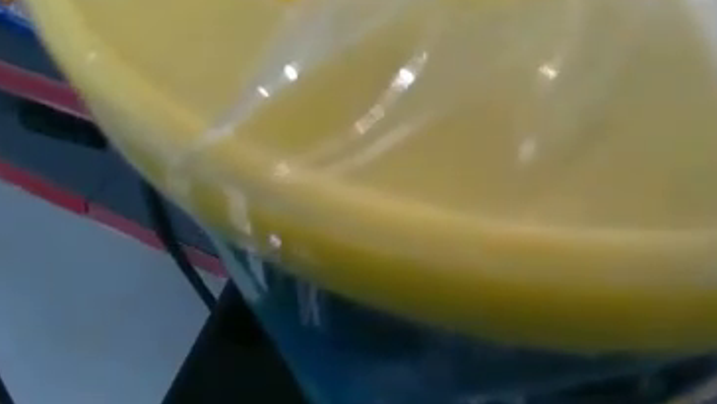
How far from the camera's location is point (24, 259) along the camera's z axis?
1.355m

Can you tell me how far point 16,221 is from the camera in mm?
1396

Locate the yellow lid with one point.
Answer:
(552, 117)

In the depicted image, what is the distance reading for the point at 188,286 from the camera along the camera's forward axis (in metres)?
1.246

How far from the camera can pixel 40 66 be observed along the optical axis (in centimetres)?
89.6

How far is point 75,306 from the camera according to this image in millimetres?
1287

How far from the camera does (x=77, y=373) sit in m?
1.229

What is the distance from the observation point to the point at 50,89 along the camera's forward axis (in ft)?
2.933

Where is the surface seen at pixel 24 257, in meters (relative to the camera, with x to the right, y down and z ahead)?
(-0.682, 0.112, 1.357)

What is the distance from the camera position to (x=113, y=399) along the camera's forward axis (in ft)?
3.914

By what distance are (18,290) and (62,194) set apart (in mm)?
215

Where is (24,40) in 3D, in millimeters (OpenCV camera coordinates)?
(-473, -230, 927)
